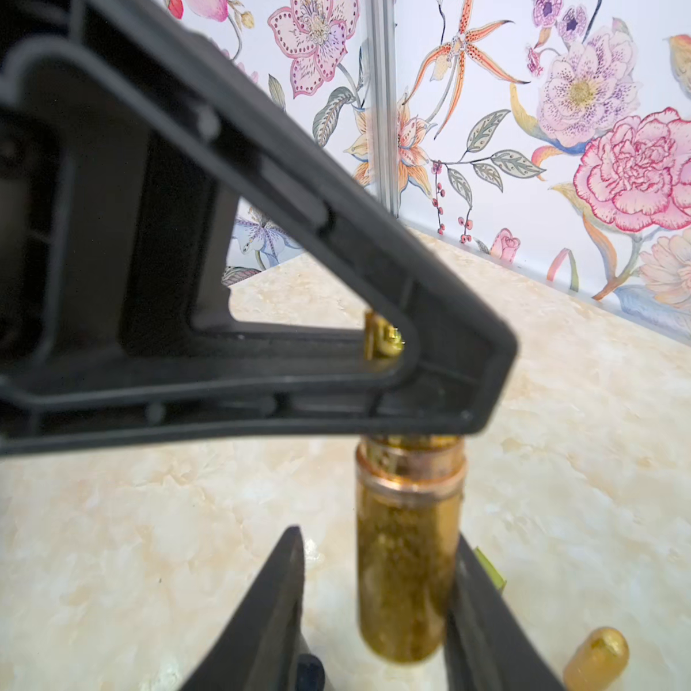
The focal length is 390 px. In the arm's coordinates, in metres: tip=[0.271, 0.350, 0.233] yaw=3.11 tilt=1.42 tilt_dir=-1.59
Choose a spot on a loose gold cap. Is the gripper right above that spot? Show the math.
Loose gold cap: at (596, 657)
Where the gripper would land: (371, 551)
Gap right in the picture ≈ 0.109 m
Gap up in the picture ≈ 0.027 m, after correcting for the viewing angle (in raw pixels, the point is below the landing spot)
Picture right, in the arm's axes = (cos(yaw), sin(yaw)) = (cos(3.11), sin(3.11)) = (-1.000, 0.032)
Picture up, in the arm's axes = (-sin(yaw), cos(yaw)) = (-0.032, -1.000)
Move = gap right × picture right + gap up × picture up = 0.109 × (-1.000, 0.032) + 0.027 × (-0.032, -1.000) = (-0.110, -0.024) m
Target = tip + move = (0.271, 0.350) + (-0.110, -0.024) = (0.161, 0.326) m
Distance to move = √((-0.110)² + (-0.024)²) = 0.113 m
Lined up (within 0.02 m)? 0.113 ≥ 0.02, so no
